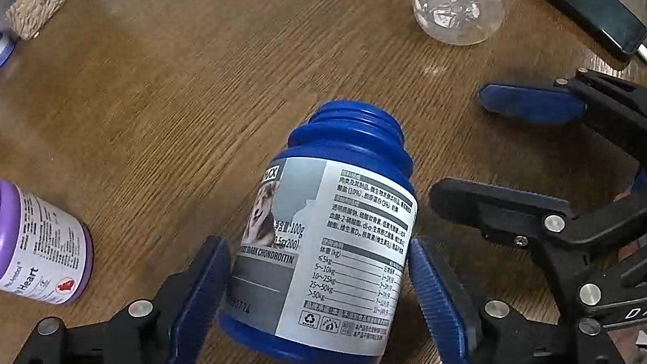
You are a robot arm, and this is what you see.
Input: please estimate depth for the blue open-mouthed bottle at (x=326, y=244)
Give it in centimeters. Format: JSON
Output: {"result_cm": 10.0}
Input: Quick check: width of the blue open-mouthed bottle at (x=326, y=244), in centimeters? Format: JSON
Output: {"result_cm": 5.6}
